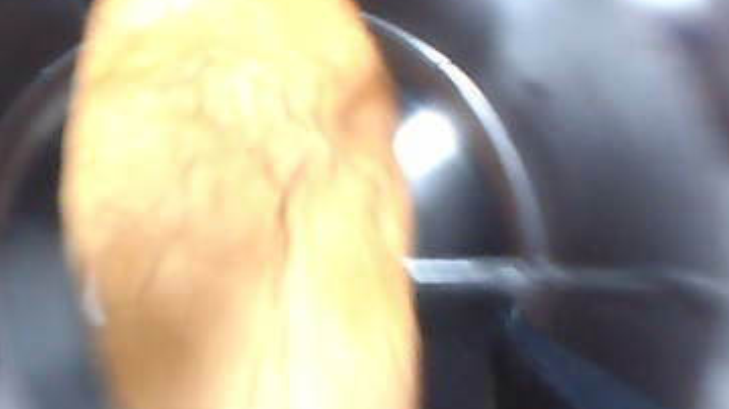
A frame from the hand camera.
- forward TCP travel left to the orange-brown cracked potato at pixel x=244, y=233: 8 mm
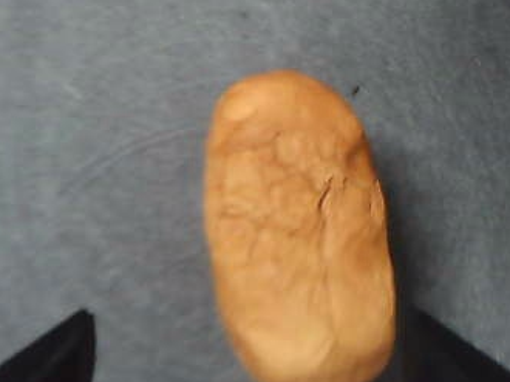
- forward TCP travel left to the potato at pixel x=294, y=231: 59 mm
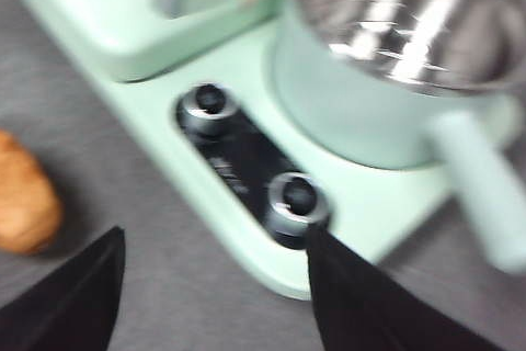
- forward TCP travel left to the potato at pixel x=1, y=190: 168 mm
